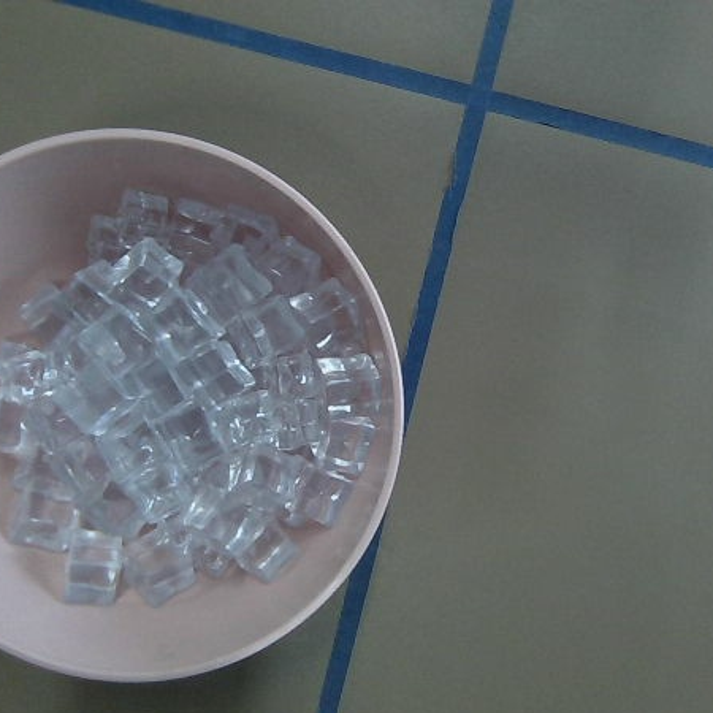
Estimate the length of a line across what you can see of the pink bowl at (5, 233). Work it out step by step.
Physical span ~ 20.0 cm
Edges: (163, 133), (163, 678)
Span in pixels = 678 - 133 = 545 px
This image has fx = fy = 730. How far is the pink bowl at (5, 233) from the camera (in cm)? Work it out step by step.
Distance = focal length * physical span / span in pixels = 730 * 20.0 / 545 = 26.8 cm
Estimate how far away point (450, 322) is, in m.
0.36
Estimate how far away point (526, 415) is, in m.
0.37
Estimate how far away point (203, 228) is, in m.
0.32
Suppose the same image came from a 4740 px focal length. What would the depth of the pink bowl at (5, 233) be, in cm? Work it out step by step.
Distance = focal length * physical span / span in pixels = 4740 * 20.0 / 545 = 173.9 cm
